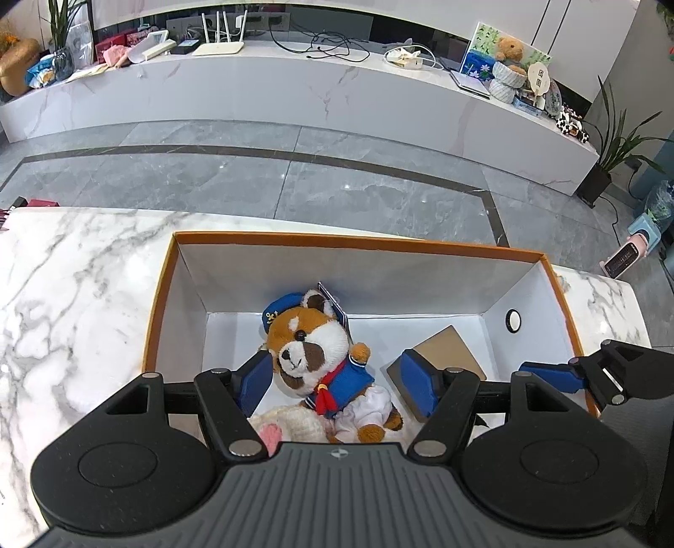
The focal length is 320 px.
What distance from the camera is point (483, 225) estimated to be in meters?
1.020

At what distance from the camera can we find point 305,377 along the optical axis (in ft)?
0.703

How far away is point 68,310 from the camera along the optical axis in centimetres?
25.1

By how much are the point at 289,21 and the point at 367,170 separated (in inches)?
29.80

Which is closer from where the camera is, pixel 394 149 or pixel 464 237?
pixel 464 237

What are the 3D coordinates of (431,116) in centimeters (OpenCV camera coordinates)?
(37.0, -65.6, 109.5)

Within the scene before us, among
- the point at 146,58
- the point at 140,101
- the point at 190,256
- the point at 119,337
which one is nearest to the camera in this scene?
the point at 190,256

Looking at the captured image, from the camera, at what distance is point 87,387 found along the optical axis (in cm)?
21.7

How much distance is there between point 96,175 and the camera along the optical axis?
2.983 feet

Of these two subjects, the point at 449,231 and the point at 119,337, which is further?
the point at 449,231

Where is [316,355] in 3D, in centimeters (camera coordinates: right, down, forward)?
(-1.5, 5.0, 21.1)

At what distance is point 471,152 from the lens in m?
1.210

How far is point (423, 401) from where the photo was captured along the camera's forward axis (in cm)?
10.8

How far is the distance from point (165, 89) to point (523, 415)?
1456mm

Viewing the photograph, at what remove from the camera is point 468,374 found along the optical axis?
0.318ft

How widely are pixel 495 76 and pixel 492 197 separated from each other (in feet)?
1.801

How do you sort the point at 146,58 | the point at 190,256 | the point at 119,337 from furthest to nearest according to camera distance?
the point at 146,58, the point at 119,337, the point at 190,256

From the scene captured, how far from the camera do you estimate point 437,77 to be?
102.4cm

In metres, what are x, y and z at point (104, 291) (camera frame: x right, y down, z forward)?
(-0.253, 0.011, 0.272)

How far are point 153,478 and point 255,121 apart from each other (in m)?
1.356

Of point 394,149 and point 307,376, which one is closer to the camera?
point 307,376

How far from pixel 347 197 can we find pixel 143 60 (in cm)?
107.8

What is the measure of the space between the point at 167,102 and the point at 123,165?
0.345 m
